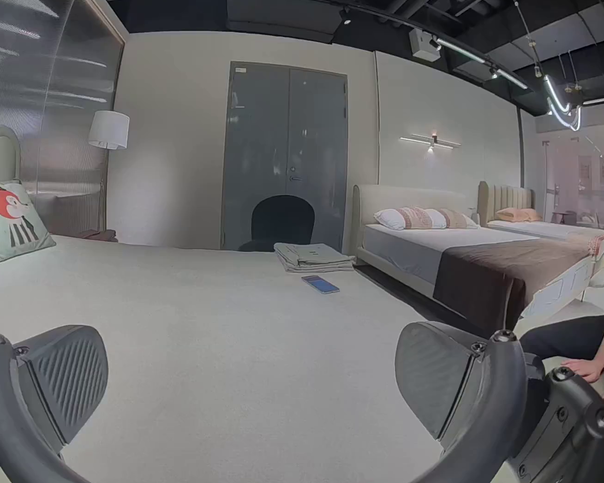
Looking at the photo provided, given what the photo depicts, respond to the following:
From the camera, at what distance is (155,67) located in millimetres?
2206

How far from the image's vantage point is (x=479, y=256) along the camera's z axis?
4.758 feet

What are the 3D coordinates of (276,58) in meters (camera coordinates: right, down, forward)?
(-0.227, -2.132, 2.557)

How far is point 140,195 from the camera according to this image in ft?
8.104

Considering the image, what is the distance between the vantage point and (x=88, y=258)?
84.3 centimetres

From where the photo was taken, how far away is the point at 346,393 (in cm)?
40.6

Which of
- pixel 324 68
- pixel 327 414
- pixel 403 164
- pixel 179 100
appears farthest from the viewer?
pixel 403 164

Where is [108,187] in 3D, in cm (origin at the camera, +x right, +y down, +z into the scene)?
(-216.0, -54.2, 235.1)

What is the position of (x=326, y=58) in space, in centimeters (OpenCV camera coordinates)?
(39.0, -221.3, 270.7)

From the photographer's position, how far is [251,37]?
2.418m

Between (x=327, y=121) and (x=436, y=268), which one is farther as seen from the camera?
(x=327, y=121)

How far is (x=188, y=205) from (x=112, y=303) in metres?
2.276

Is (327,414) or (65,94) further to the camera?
(65,94)

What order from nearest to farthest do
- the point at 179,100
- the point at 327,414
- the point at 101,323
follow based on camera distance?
the point at 327,414 < the point at 101,323 < the point at 179,100

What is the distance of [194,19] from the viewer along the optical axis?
2186 millimetres

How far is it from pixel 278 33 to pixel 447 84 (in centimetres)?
268.9

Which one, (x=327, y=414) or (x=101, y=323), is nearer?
(x=327, y=414)

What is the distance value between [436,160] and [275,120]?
2.314 meters

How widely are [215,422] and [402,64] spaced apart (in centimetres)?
406.8

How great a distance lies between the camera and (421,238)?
6.839ft

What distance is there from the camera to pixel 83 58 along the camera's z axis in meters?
1.368

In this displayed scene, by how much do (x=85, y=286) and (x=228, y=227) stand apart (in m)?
2.238

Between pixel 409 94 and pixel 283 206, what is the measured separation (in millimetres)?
2571
